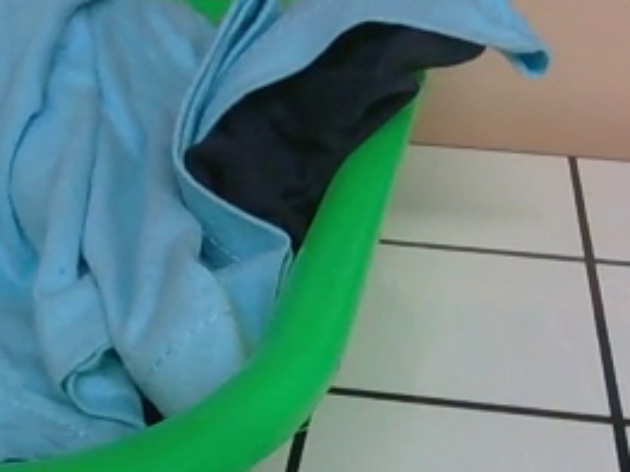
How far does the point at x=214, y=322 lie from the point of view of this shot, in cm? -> 19.6 centimeters
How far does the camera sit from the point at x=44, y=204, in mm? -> 244 millimeters
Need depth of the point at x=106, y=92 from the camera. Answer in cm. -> 27.6 centimeters
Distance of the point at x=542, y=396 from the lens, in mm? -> 310 millimeters
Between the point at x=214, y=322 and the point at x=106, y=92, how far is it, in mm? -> 107 millimeters
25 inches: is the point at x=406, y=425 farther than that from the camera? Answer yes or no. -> no
